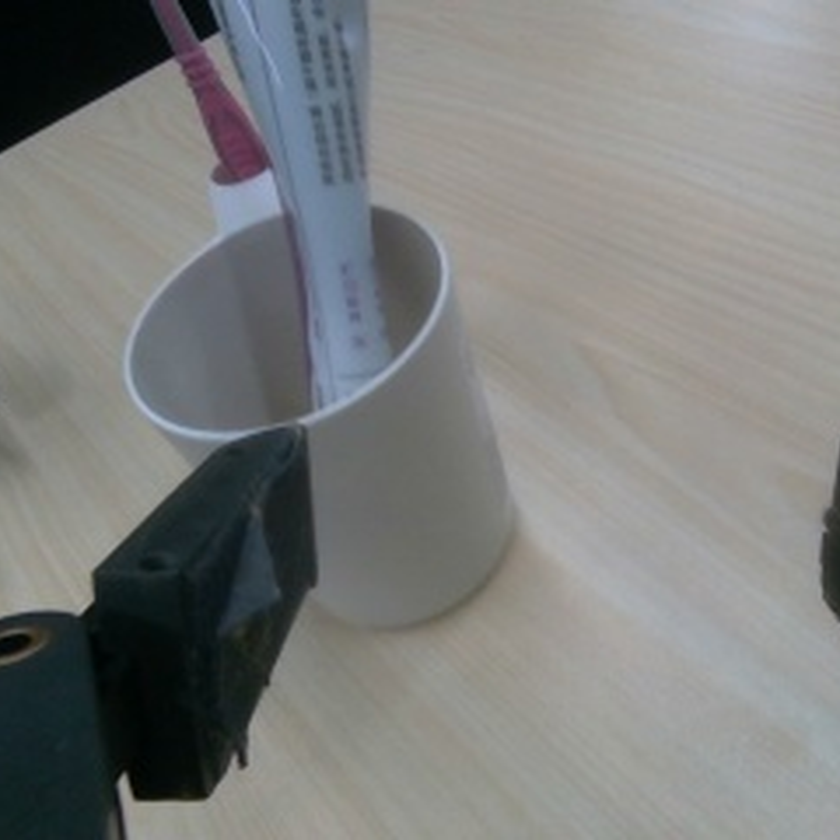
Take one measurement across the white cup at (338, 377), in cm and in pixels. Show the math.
Actual size ~ 11.6 cm
Opposite edges: (213, 242), (503, 555)
Apparent size = sqrt((503 - 213)**2 + (555 - 242)**2) = 427 px
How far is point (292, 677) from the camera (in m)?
0.220
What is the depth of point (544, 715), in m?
0.199
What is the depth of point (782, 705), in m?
0.190
